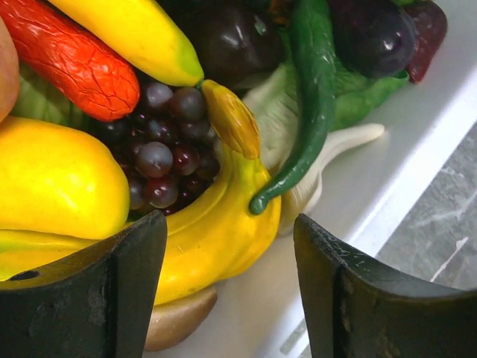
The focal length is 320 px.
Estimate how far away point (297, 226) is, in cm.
14.4
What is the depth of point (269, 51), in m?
0.205
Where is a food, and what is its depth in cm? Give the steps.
Location: (35, 179)
Edge pixels: (22, 229), (34, 120)
Span in the image = √((34 − 22)² + (229 − 120)²) = 110 px
Real span ≈ 5.7 cm
Depth = focal length × real span ÷ span in the image = 320 × 5.7 ÷ 110 = 16.6 cm
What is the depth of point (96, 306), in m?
0.080
